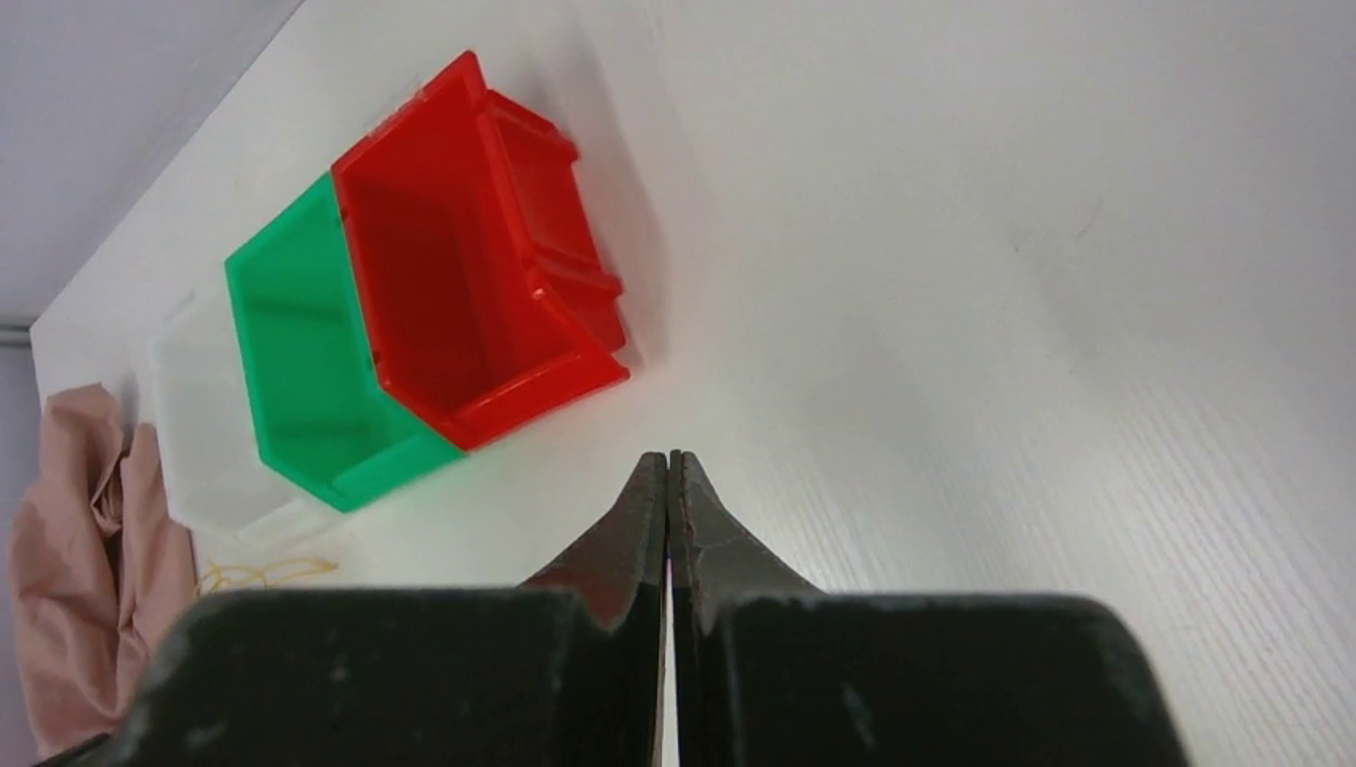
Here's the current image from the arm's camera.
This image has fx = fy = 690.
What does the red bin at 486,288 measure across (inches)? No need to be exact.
5 inches or so.

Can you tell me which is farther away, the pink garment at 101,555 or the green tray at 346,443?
The pink garment, it's more distant.

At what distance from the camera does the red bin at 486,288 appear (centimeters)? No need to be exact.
43 centimeters from the camera.

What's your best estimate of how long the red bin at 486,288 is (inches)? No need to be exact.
My estimate is 7 inches.

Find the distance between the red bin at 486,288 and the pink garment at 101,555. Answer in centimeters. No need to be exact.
Around 51 centimeters.

